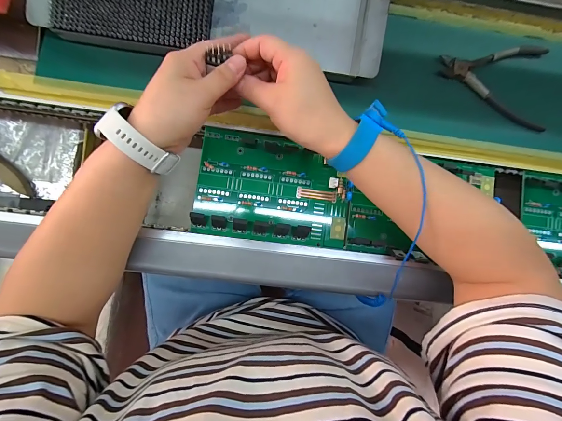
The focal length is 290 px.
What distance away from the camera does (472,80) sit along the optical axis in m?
0.362

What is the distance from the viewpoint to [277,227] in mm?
323

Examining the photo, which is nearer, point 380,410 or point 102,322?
point 380,410

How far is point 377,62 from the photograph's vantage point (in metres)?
0.328

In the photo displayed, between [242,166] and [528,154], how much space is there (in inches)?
13.34

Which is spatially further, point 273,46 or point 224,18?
point 224,18

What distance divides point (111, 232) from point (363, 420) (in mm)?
247

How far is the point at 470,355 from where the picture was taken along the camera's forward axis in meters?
0.236

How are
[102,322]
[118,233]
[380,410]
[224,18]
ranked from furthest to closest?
[102,322]
[224,18]
[118,233]
[380,410]

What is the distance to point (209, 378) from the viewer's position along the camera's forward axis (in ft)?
0.780

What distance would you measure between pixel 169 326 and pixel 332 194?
319 mm

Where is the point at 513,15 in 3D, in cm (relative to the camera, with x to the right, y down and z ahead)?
(29.7, -25.2, 37.6)

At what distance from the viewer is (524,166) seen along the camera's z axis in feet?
1.206

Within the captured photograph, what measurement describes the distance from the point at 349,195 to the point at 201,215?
171 mm

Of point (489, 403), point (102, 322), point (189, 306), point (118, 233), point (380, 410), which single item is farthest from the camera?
point (102, 322)

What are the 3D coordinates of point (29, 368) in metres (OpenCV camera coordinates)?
(-0.187, 0.117, 0.213)

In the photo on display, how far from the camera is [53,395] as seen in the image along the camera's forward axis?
0.694ft

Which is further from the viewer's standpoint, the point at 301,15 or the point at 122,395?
the point at 301,15

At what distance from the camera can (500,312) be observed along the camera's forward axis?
23.9cm

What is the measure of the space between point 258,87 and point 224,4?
0.167 m

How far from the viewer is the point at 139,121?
22.3 centimetres

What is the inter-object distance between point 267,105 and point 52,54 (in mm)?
268

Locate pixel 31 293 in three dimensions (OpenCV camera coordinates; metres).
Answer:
(-0.212, 0.070, 0.241)
